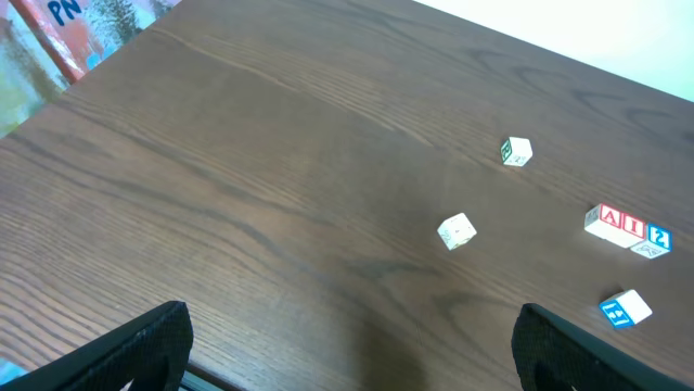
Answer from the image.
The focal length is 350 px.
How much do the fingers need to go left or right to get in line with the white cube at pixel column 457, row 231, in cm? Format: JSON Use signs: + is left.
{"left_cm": -12.9}

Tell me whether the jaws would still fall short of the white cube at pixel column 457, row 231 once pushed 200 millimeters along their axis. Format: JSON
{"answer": true}

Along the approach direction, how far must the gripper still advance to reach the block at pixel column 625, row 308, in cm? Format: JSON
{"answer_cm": 22.9}

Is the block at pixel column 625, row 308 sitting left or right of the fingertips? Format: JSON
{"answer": "right"}

